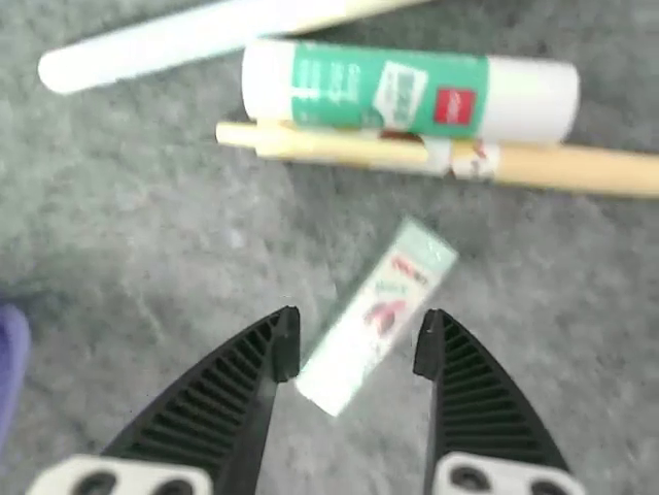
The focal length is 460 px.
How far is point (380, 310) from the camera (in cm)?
13.9
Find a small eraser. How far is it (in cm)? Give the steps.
Pixel: (412, 268)
Endpoints: (347, 299), (399, 336)
Apparent size = √((399 − 347)² + (336 − 299)²) = 64 px
Actual size ≈ 1.9 cm
Distance = focal length × actual size ÷ apparent size = 460 × 1.9 ÷ 64 = 13.7 cm
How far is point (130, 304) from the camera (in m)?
0.15
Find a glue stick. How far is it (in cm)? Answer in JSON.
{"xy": [412, 93], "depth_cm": 12.1}
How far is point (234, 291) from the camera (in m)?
0.15
